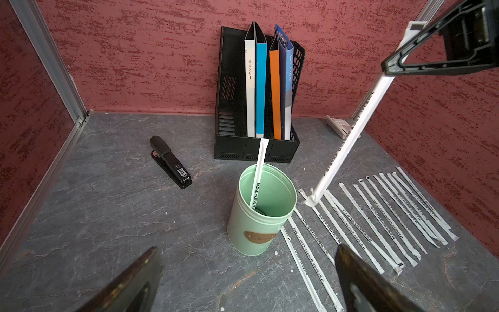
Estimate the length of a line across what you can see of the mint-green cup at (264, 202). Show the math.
Real size ≈ 18.2 cm
Edges: (248, 255), (275, 167)
Apparent size = √((275 − 248)² + (255 − 167)²) = 92 px
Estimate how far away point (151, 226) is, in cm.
37.3
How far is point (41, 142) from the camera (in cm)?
44.1
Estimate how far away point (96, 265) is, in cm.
31.0
